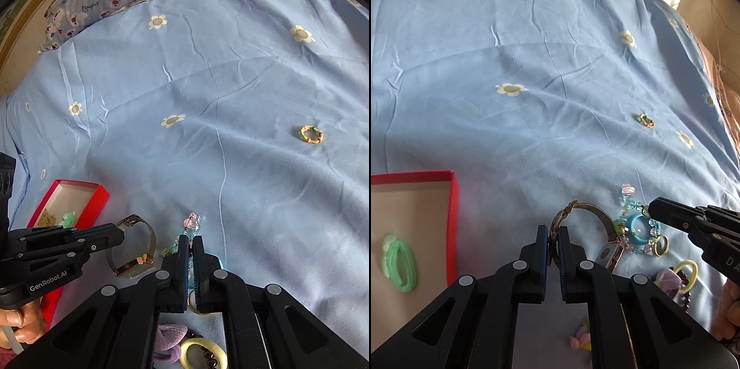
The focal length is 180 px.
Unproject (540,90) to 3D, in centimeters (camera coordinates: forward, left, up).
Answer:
(23.6, 2.2, 14.2)

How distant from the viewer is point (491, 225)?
5.47 inches

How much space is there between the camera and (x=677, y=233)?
161mm

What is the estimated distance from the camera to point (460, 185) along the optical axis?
0.150 m

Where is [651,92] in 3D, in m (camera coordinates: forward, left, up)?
(0.335, -0.233, 0.221)

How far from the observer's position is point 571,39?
10.39 inches

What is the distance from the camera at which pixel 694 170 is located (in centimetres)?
20.5

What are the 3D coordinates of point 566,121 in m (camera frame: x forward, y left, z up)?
(0.207, -0.013, 0.078)

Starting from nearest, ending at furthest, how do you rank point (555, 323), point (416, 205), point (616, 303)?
1. point (616, 303)
2. point (555, 323)
3. point (416, 205)

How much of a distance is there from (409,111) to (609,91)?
1.114 feet

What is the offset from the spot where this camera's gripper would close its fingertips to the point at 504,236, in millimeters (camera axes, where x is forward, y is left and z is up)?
(6, 39, -7)

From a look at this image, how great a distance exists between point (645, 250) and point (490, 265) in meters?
0.143

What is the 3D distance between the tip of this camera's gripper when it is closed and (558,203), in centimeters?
3.3

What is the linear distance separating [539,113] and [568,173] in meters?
0.092

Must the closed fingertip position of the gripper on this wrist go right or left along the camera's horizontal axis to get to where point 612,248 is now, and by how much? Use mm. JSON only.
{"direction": "right", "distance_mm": 47}

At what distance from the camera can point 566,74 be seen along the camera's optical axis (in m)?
0.265

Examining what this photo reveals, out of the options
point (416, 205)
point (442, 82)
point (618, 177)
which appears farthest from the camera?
point (442, 82)

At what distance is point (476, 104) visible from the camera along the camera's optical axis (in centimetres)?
19.8

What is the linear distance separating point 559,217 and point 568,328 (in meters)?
0.092

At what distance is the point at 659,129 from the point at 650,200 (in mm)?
167

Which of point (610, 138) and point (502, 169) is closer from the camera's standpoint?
point (502, 169)

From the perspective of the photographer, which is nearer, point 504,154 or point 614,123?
point 504,154

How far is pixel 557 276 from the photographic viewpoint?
0.125 m

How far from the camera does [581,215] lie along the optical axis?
0.155m

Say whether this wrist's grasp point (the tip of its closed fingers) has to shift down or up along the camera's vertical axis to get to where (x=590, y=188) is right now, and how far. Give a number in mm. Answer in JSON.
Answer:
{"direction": "up", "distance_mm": 33}

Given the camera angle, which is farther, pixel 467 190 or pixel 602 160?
pixel 602 160

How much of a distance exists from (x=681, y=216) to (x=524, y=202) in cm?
13.6
